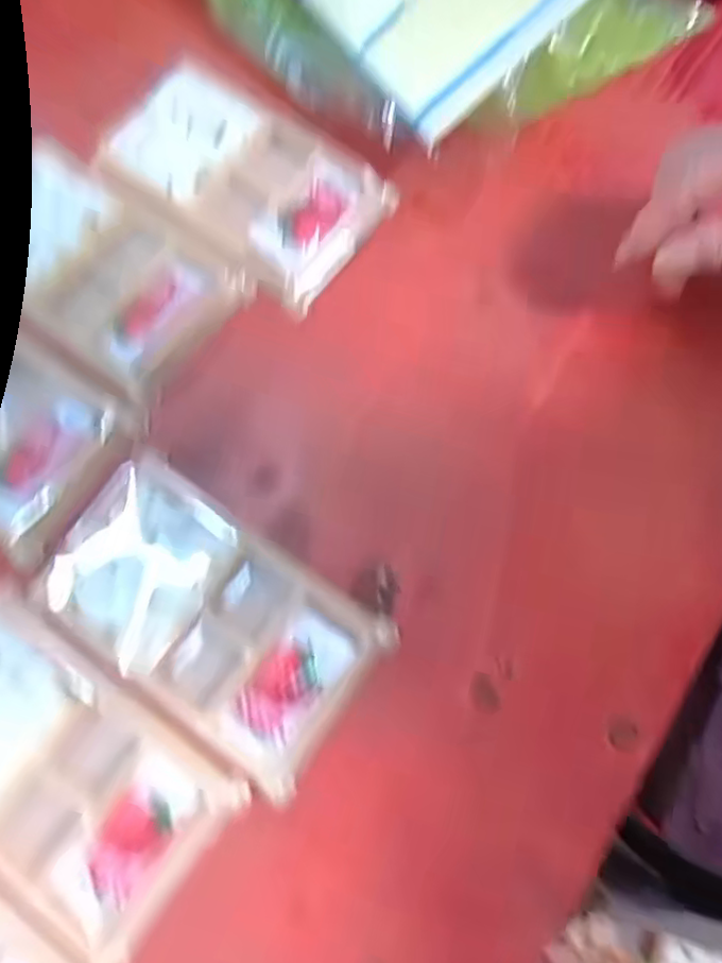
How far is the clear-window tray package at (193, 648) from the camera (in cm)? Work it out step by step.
Endpoints: (70, 528), (337, 715)
Physical size ≈ 13.3 cm
Apparent size = √((337 − 70)² + (715 − 528)²) = 326 px
Focal length ≈ 680 px
Distance = focal length × physical size / apparent size = 680 × 13.3 / 326 = 27.7 cm
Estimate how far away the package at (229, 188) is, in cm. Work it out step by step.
Endpoints: (139, 101), (353, 257)
Physical size ≈ 12.7 cm
Apparent size = √((353 − 139)² + (257 − 101)²) = 265 px
Distance = focal length × physical size / apparent size = 680 × 12.7 / 265 = 32.6 cm
